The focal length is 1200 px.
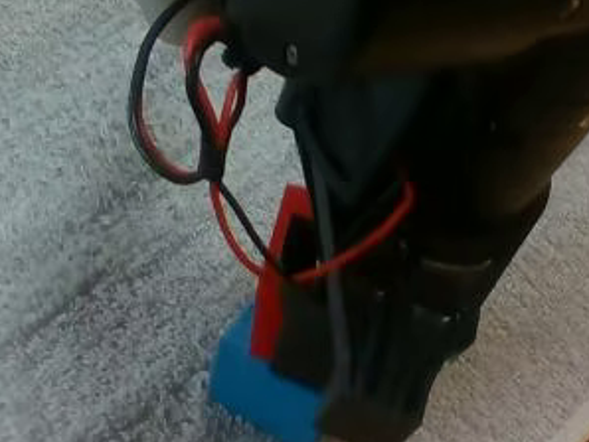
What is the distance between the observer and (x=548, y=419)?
42.3 centimetres

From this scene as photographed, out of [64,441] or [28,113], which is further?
[28,113]

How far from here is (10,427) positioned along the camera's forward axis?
15.32 inches

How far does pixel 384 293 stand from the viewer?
0.295m

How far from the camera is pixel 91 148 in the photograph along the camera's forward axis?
45.6 centimetres

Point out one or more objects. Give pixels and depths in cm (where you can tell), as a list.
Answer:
- blue cube (261, 389): 38.1 cm
- red cube (267, 316)

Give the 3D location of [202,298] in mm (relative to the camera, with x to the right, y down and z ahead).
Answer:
(-33, 28, 427)

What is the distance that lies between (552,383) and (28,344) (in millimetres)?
184

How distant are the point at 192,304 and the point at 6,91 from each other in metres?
0.117

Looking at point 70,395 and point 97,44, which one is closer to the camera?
point 70,395

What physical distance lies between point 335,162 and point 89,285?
0.538 ft

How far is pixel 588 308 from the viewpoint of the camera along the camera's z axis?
451 mm

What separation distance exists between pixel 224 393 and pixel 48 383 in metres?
0.059

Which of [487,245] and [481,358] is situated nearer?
[487,245]

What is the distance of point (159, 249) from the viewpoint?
435 mm

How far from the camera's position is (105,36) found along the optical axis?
490mm

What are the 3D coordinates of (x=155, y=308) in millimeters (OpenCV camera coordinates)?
(-49, 31, 423)

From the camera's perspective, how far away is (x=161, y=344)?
0.416 meters
